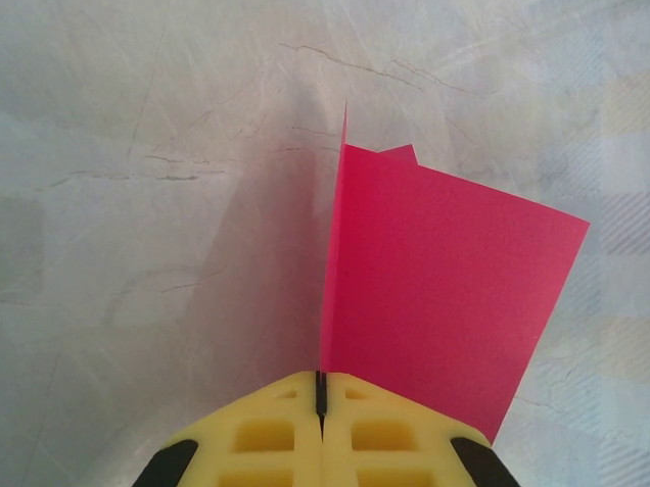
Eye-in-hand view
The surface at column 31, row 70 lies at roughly 8cm from the camera.
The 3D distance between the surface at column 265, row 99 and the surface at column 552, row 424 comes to 27cm.
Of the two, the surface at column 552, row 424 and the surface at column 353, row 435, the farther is the surface at column 552, row 424.
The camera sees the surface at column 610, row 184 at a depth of 37cm.
